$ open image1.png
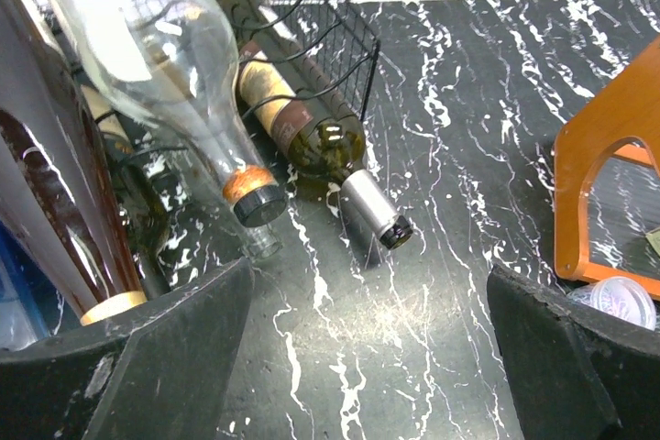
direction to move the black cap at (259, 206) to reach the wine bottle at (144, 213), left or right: left
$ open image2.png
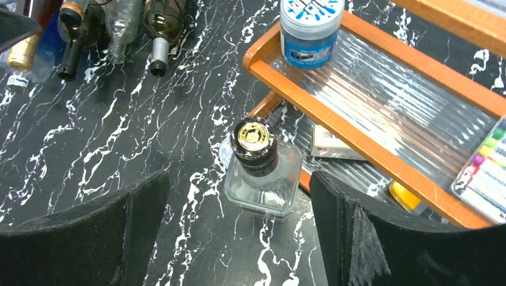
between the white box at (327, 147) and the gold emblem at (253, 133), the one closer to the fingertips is the gold emblem.
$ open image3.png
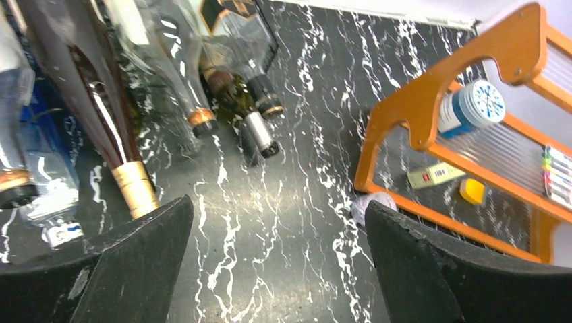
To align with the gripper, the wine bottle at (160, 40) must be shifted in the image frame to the right.
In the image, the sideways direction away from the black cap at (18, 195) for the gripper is right.
